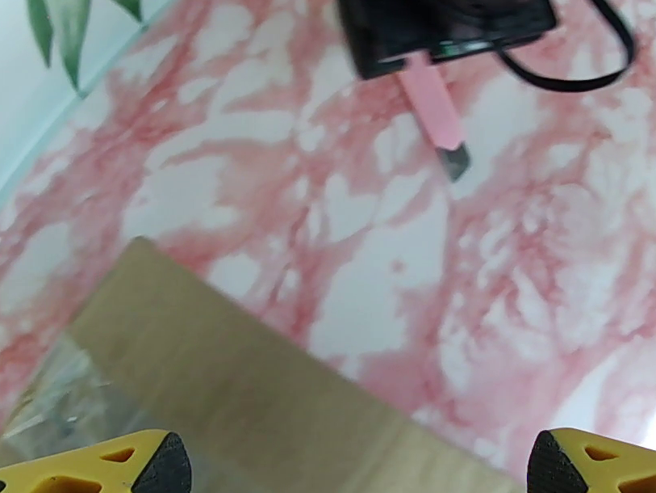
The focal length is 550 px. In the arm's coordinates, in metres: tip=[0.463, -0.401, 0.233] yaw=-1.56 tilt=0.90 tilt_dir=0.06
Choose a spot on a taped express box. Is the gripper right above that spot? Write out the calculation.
Taped express box: at (274, 407)
Where the gripper would land: (341, 436)
Gap right in the image ≈ -0.019 m
Gap up in the image ≈ 0.008 m
Image right, in the arm's axes = (cos(yaw), sin(yaw)) = (cos(-1.56), sin(-1.56)) = (0.011, -1.000)
Image up, in the arm's axes = (-sin(yaw), cos(yaw)) = (1.000, 0.011)
Move = gap right · image right + gap up · image up = -0.019 · (0.011, -1.000) + 0.008 · (1.000, 0.011) = (0.008, 0.019) m
Goal = tip + move = (0.463, -0.401) + (0.008, 0.019) = (0.471, -0.382) m
Distance to move = √(0.008² + 0.019²) = 0.021 m
Lined up (within 0.02 m)? 0.021 ≥ 0.02, so no
